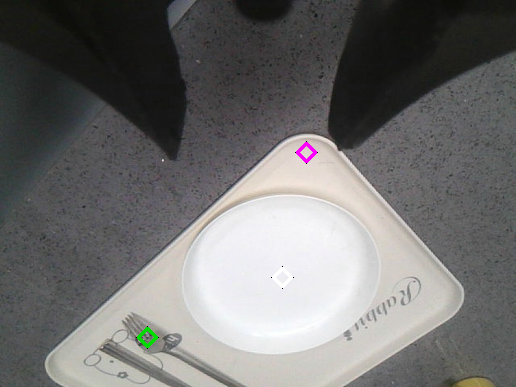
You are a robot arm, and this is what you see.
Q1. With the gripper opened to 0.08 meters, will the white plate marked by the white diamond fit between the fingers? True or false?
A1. false

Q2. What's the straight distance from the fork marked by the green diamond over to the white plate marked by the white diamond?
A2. 0.155 meters

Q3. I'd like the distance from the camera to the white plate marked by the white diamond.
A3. 0.385 meters

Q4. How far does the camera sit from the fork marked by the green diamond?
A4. 0.412 meters

